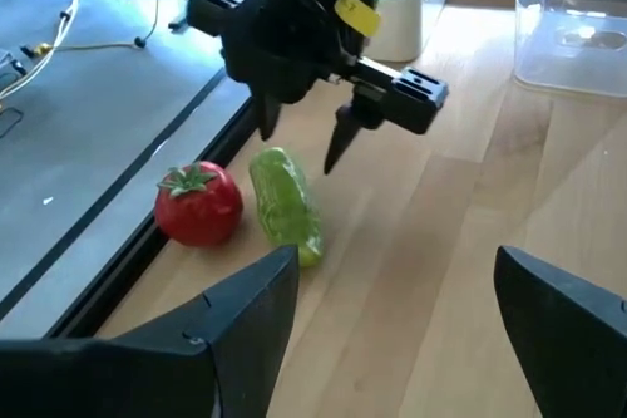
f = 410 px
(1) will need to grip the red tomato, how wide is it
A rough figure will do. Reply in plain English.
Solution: That'd be about 65 millimetres.
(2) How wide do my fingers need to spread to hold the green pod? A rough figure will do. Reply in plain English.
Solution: Around 47 millimetres across.
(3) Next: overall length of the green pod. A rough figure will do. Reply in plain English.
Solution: It's 108 millimetres long.
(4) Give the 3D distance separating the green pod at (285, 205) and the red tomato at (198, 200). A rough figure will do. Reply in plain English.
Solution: The distance is about 66 millimetres.
